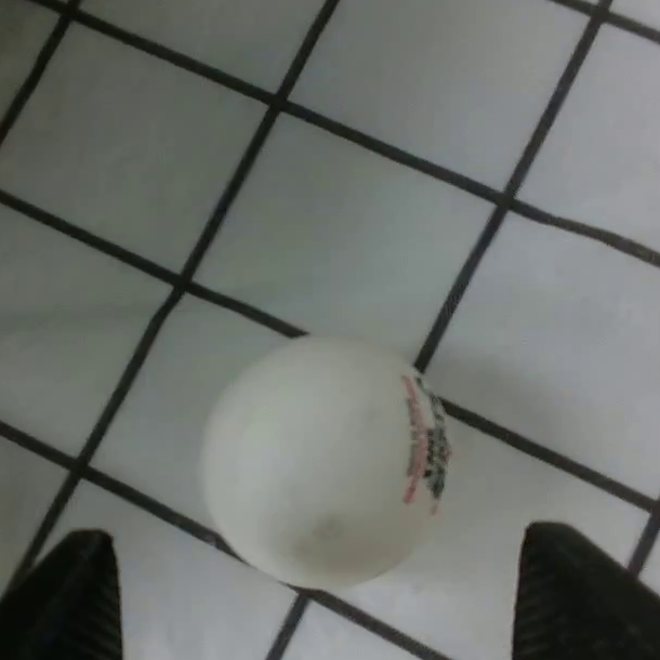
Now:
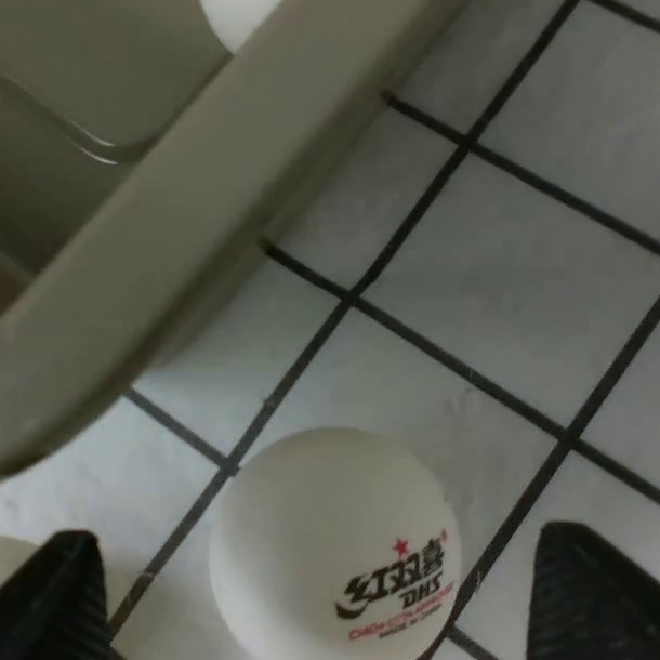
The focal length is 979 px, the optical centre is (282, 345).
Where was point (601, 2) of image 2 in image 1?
[90, 24]
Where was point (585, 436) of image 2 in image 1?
[94, 463]
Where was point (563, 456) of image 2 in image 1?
[73, 485]
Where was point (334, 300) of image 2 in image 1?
out of view
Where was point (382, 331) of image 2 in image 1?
out of view
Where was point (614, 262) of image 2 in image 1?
[112, 288]
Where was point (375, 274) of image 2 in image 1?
out of view
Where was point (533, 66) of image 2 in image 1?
[30, 96]
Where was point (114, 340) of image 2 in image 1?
out of view
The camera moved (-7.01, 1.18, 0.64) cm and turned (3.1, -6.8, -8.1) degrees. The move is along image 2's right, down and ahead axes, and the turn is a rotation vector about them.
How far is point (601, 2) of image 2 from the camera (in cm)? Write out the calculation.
In image 1: (90, 24)
Lens distortion: small
With the camera's turn undone = (90, 24) rotated by (-3.1, 6.8, 8.1) degrees = (252, 70)
Parallax in x = 252 - 601 = -349 px
Pixels from centre = 252 - 282 = -30 px
Depth = (focal length · move right - pixels from centre · move ahead) / parallax = (979 · (-7.01) - (-30) · 0.64) / (-349) = (-6862.79 - (-19.2)) / (-349) = -6843.59 / (-349) = 19.6 cm
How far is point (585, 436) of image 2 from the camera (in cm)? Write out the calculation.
In image 1: (94, 463)
Lens distortion: small
With the camera's turn undone = (94, 463) rotated by (-3.1, 6.8, 8.1) degrees = (193, 495)
Parallax in x = 193 - 585 = -392 px
Pixels from centre = 193 - 282 = -89 px
Depth = (focal length · move right - pixels from centre · move ahead) / parallax = (979 · (-7.01) - (-89) · 0.64) / (-392) = (-6862.79 - (-56.96)) / (-392) = -6805.83 / (-392) = 17.4 cm
